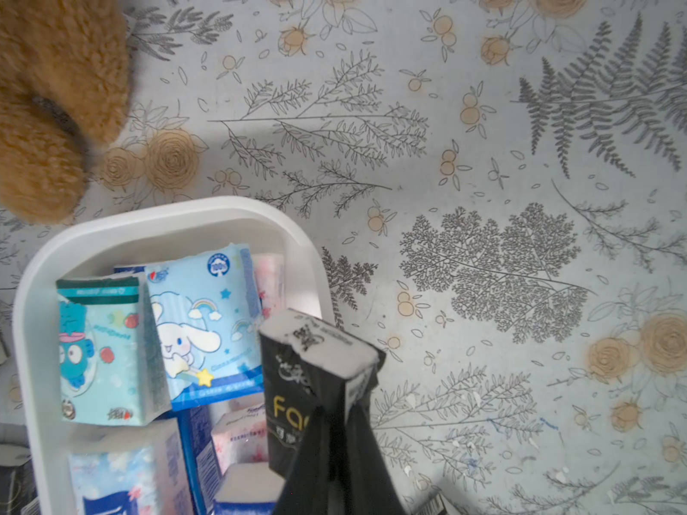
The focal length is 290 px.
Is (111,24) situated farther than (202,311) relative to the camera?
Yes

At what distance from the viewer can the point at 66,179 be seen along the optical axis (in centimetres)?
18.2

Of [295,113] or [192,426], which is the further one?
[295,113]

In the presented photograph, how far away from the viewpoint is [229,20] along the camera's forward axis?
20.2 cm

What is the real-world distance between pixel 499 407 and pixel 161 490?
0.698 feet

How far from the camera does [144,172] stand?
206 millimetres

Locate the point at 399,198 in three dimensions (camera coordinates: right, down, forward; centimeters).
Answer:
(3.9, -3.8, 20.3)

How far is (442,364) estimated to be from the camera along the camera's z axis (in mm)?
204

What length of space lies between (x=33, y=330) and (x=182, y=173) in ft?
0.39

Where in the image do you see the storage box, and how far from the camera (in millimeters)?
[31, 312], 145 millimeters

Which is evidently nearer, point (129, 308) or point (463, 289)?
point (129, 308)

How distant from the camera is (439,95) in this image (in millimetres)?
201

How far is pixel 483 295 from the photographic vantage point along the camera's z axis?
0.20m

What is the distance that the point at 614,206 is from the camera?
0.20 meters

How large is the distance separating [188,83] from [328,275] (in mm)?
162

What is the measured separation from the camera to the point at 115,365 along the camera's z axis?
0.470ft

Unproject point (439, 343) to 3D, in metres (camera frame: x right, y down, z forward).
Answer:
(0.067, 0.057, 0.204)

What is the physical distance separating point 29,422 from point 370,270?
202 mm
